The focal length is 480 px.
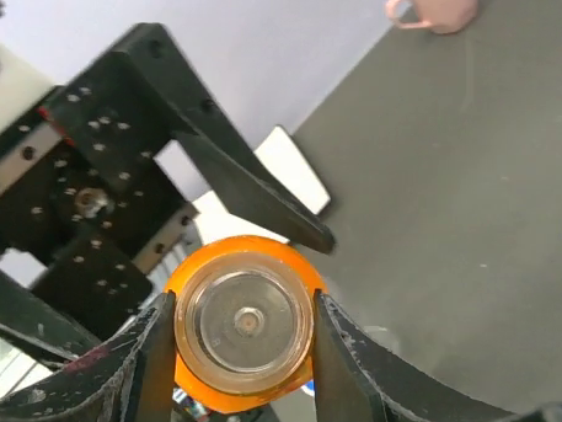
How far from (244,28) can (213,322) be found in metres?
0.688

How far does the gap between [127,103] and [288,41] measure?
0.632m

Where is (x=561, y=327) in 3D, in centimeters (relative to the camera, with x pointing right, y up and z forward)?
(25.2, -10.6, 43.6)

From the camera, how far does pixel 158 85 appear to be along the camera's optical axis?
202 mm

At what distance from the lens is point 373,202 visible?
63.7 cm

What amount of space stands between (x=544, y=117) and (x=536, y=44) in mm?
117

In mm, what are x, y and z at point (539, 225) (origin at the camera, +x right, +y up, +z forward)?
(261, -15, 496)

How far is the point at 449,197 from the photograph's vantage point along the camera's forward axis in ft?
1.884

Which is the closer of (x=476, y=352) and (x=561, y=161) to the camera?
(x=476, y=352)

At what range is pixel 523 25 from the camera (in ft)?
2.109

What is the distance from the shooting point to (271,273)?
14.5 centimetres

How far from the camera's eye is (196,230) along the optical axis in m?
0.843

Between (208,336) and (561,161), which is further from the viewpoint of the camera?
(561,161)

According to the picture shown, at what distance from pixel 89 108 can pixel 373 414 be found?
0.174 metres

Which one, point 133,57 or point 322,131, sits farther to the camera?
point 322,131

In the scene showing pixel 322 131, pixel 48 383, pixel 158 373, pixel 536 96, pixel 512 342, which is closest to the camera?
pixel 48 383

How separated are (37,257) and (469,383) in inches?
15.98

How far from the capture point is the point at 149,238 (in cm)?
24.4

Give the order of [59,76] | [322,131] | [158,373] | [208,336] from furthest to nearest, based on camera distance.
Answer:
[322,131]
[59,76]
[208,336]
[158,373]

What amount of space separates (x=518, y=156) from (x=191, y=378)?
1.689ft

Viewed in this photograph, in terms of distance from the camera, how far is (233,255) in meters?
0.146

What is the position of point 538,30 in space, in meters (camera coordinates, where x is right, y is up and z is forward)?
(0.320, 0.225, 0.624)

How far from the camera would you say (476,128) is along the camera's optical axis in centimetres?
60.2
